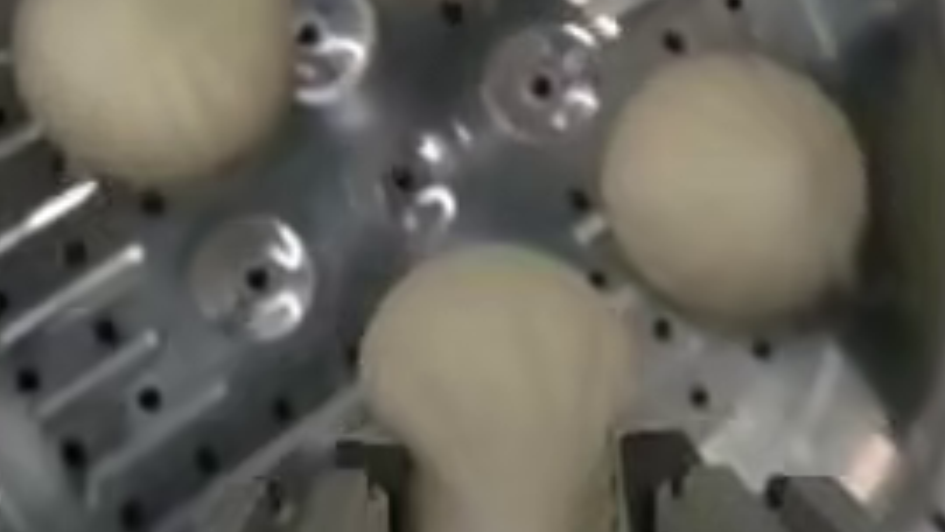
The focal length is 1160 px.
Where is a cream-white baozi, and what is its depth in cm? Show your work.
Position in the image: (155, 5)
Edge pixels: (12, 42), (288, 42)
Apparent size = 288 - 12 = 276 px
True size ≈ 7.3 cm
Depth = focal length · true size / apparent size = 1160 · 7.3 / 276 = 30.7 cm
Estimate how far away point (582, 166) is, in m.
0.341
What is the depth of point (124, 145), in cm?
30.5
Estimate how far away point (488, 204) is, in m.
0.337
